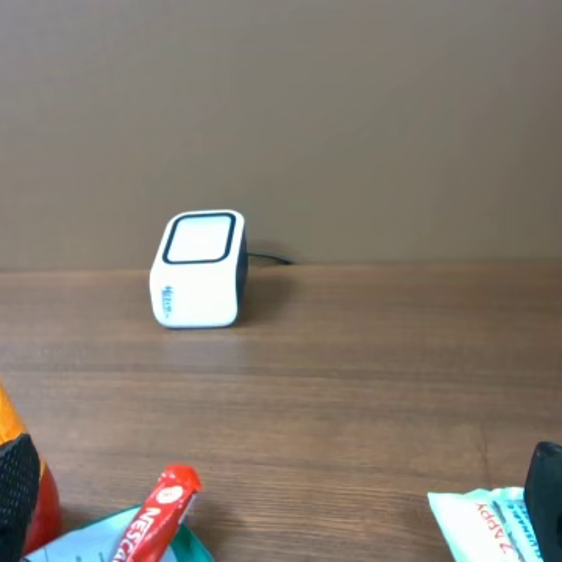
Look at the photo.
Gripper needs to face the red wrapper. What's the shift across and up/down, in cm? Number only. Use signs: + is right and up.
[-7.0, -16.3]

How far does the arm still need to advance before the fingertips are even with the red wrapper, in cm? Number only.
11.9

